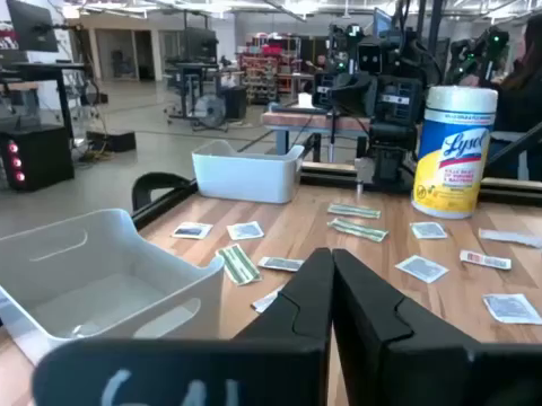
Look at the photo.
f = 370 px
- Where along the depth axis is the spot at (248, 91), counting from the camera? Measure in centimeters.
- It's roughly 464.7 cm from the lens.
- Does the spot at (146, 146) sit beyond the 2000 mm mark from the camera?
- Yes.
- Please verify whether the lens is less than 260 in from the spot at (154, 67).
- Yes.
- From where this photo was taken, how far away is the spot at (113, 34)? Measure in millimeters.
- 4955 mm from the camera.
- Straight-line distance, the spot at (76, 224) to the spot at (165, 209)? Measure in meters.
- Straight line: 0.215 m.
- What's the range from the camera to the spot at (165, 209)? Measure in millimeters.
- 634 mm from the camera.
